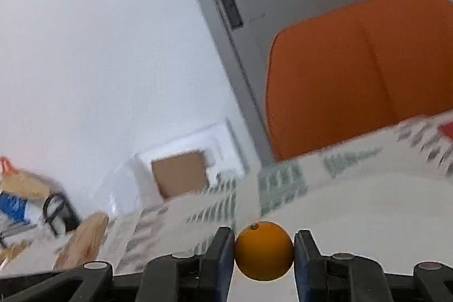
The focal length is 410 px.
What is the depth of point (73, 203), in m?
1.90
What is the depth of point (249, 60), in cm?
168.8
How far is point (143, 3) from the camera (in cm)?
161.5
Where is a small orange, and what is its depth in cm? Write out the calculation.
Location: (264, 250)
Endpoints: (263, 221), (263, 281)
Span in pixels = 281 - 221 = 60 px
Real span ≈ 1.9 cm
Depth = focal length × real span / span in pixels = 410 × 1.9 / 60 = 13.0 cm
